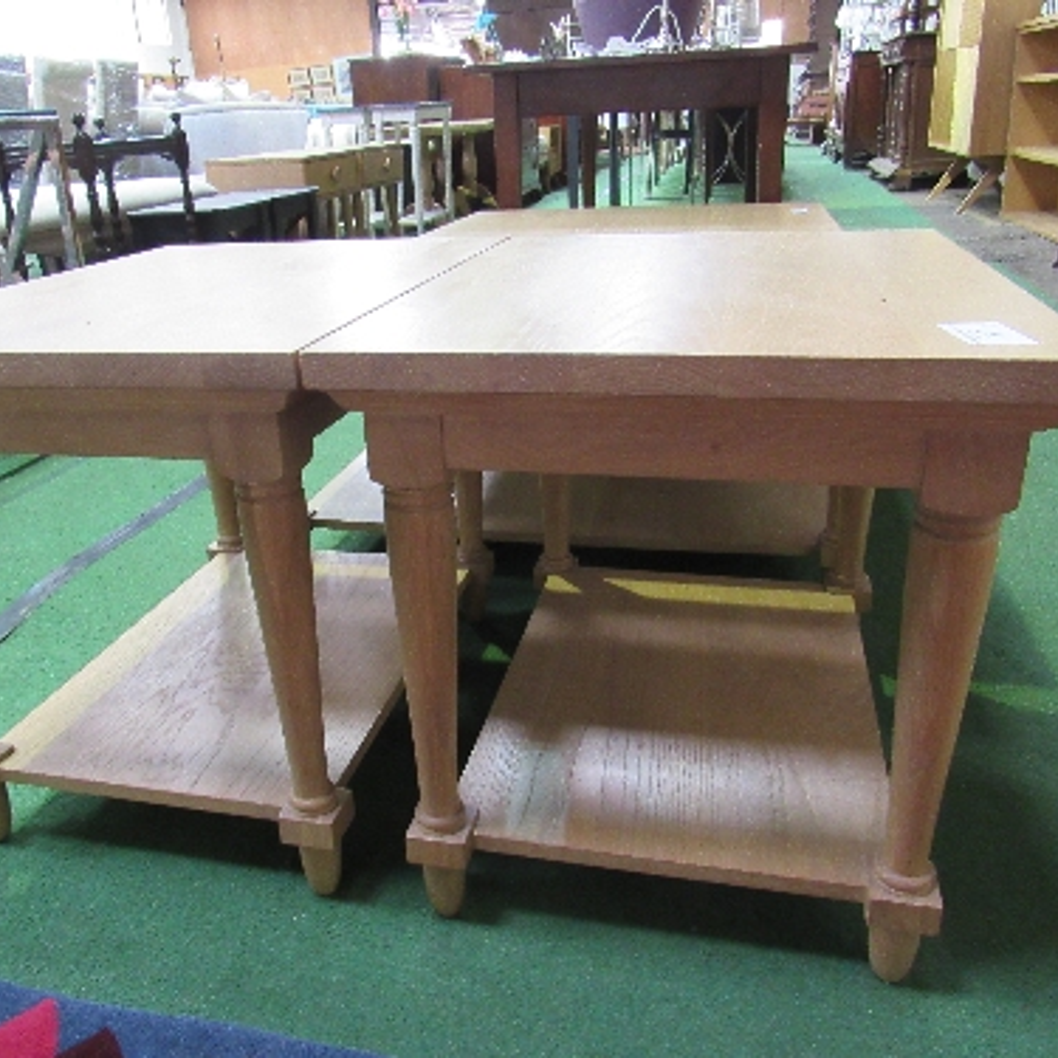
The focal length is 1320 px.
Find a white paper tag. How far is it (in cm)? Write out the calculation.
Position in the image: (986, 334)
Edge pixels: (940, 328), (1036, 342)
Span in the image = √((1036 - 940)² + (342 - 328)²) = 97 px
Actual span ≈ 6.6 cm
Depth = focal length × actual span / span in the image = 1320 × 6.6 / 97 = 89.8 cm
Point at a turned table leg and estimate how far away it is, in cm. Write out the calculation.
Position in the image: (935, 675)
Edge pixels: (890, 980), (974, 438)
Span in the image = √((974 - 890)² + (980 - 438)²) = 548 px
Actual span ≈ 39.7 cm
Depth = focal length × actual span / span in the image = 1320 × 39.7 / 548 = 95.6 cm
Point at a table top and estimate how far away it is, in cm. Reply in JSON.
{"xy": [726, 323], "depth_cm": 95.9}
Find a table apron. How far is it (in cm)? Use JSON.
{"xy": [86, 427], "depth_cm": 105.6}
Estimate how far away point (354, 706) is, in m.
1.347
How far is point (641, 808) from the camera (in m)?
1.146
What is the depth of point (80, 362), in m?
1.002
